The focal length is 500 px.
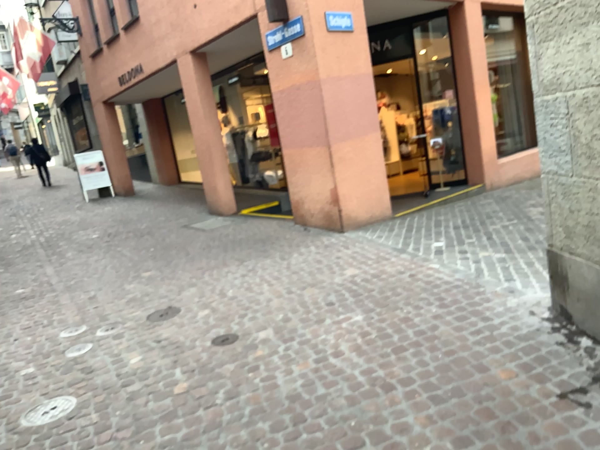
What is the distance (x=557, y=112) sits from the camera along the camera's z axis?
2654 mm

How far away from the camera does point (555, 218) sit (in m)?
2.86

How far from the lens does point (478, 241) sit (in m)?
4.90

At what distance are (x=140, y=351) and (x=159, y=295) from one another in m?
1.20

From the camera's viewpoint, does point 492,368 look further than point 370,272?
No

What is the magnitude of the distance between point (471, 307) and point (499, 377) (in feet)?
2.97

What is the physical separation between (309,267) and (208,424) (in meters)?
2.45

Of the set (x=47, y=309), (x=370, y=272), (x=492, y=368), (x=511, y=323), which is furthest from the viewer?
(x=47, y=309)

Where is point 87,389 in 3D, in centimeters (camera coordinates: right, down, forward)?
(-131, 103, 317)

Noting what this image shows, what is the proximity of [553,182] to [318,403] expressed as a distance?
177 centimetres

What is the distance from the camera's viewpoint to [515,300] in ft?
11.1

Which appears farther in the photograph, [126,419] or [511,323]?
[511,323]

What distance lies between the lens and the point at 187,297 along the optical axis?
180 inches

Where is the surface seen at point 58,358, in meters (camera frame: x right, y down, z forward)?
(-1.74, 0.98, 3.71)

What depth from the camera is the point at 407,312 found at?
3502 millimetres

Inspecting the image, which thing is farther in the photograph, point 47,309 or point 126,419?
point 47,309

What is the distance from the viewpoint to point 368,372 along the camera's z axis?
2805 millimetres

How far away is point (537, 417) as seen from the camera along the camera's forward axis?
221 centimetres

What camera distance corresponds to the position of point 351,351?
121 inches

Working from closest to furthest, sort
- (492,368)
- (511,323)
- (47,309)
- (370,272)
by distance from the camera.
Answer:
(492,368) → (511,323) → (370,272) → (47,309)

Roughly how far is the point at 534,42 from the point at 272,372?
2390 millimetres

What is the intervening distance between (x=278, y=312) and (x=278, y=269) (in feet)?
3.55

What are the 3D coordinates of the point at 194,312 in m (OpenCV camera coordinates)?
(-0.84, 0.72, 4.21)
